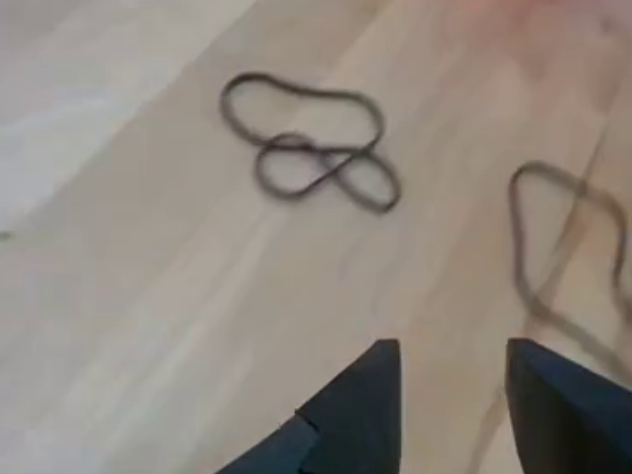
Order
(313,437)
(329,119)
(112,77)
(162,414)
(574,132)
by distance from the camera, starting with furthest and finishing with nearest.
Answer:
(574,132), (329,119), (112,77), (162,414), (313,437)

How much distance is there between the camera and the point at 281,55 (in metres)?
0.277

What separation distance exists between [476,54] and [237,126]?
14.6 cm

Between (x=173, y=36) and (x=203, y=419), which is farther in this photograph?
(x=173, y=36)

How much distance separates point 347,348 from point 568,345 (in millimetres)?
110

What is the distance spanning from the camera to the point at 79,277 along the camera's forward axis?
0.214m

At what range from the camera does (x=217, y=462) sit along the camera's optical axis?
0.652ft

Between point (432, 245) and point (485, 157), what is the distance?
6.3 cm

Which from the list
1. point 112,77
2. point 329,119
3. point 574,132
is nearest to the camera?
point 112,77

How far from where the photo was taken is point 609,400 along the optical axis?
72mm

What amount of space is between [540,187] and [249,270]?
159mm

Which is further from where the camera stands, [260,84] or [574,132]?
[574,132]

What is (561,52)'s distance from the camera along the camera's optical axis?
1.105ft

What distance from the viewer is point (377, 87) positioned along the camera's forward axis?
0.285 m

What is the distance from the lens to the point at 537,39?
335mm

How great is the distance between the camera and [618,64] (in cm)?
34.8

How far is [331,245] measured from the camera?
0.244 meters

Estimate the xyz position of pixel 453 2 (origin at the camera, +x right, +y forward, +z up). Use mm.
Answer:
(79, 327, 133)

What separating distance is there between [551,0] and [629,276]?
0.609 ft

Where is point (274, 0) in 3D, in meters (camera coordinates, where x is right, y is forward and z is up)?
(-0.019, 0.290, 0.114)

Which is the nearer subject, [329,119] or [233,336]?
[233,336]

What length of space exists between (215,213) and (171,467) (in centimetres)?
9.6

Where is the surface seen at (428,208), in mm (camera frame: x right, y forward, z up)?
(53, 264, 13)
